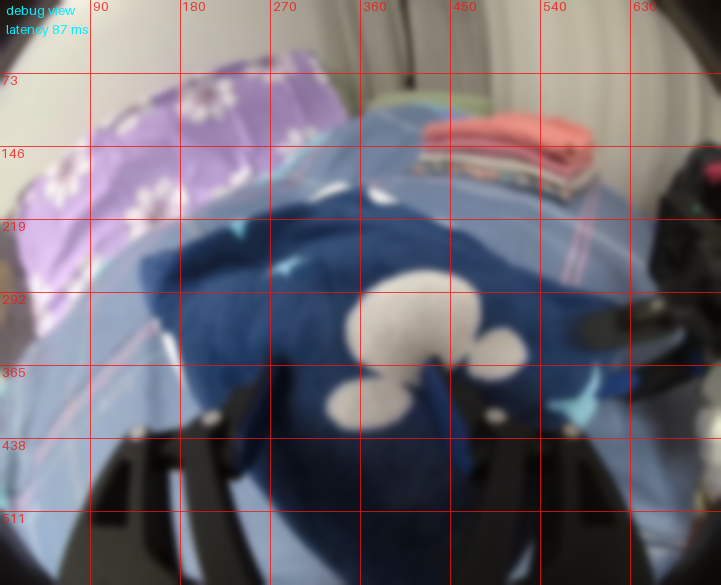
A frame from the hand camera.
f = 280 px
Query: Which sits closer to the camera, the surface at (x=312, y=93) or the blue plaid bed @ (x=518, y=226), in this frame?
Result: the blue plaid bed @ (x=518, y=226)
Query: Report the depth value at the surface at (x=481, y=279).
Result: 132 millimeters
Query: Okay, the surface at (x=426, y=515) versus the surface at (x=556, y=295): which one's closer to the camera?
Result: the surface at (x=426, y=515)
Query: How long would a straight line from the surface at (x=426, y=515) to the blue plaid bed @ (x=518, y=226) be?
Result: 283 millimeters
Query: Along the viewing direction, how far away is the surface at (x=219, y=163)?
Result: 765 millimeters
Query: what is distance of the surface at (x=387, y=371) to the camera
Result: 111 millimeters
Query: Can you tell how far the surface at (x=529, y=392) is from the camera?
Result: 97 millimeters
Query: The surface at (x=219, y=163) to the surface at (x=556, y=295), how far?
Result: 960 millimeters
